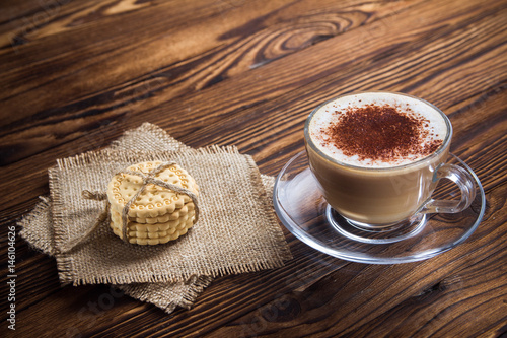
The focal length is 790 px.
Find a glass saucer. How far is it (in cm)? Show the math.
Pixel: (366, 243)
Edges: (275, 208), (472, 232)
Apparent size = √((472 - 275)² + (232 - 208)²) = 198 px
True size ≈ 13.0 cm
Distance = focal length · true size / apparent size = 790 · 13.0 / 198 = 51.9 cm
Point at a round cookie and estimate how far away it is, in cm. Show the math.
Pixel: (151, 192)
Edges: (107, 196), (198, 187)
Apparent size = √((198 - 107)² + (196 - 187)²) = 91 px
True size ≈ 6.1 cm
Distance = focal length · true size / apparent size = 790 · 6.1 / 91 = 53.0 cm
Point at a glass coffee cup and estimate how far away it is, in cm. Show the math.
Pixel: (383, 160)
Edges: (306, 126), (473, 195)
Apparent size = √((473 - 306)² + (195 - 126)²) = 181 px
True size ≈ 11.6 cm
Distance = focal length · true size / apparent size = 790 · 11.6 / 181 = 50.6 cm
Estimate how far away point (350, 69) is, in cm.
70.5
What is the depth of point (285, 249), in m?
0.525
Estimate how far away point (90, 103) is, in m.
0.692
